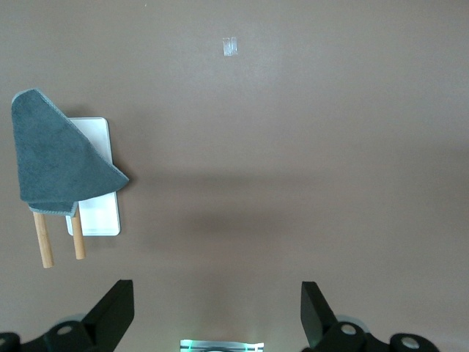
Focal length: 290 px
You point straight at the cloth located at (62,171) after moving 26.2 cm to the left and 4.9 cm up.
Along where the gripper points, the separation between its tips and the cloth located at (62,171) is 28.1 cm.
